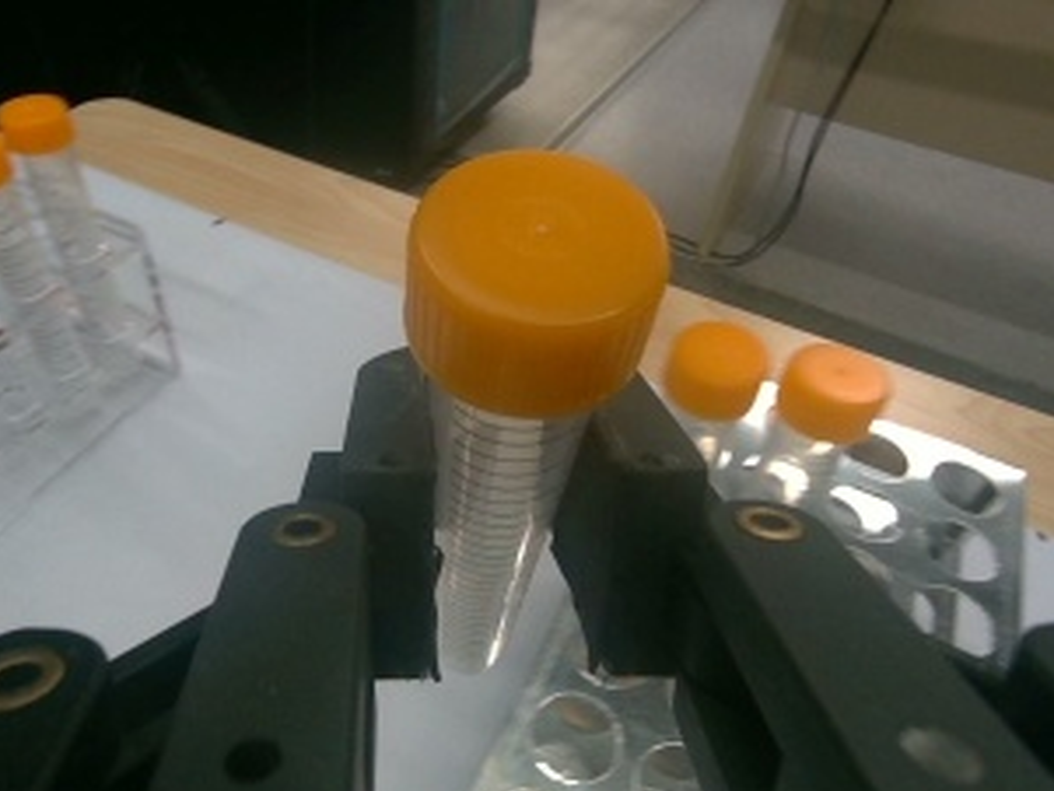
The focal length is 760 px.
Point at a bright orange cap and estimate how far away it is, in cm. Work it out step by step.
Pixel: (537, 250)
Opposite edges: (537, 152), (537, 414)
Apparent size = 414 - 152 = 262 px
Real size ≈ 1.9 cm
Depth = focal length · real size / apparent size = 760 · 1.9 / 262 = 5.5 cm
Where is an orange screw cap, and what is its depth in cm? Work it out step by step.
Pixel: (719, 362)
Opposite edges: (667, 371), (768, 371)
Apparent size = 768 - 667 = 101 px
Real size ≈ 2.0 cm
Depth = focal length · real size / apparent size = 760 · 2.0 / 101 = 15.0 cm
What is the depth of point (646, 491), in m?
0.075
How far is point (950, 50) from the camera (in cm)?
111.4
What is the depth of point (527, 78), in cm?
193.8
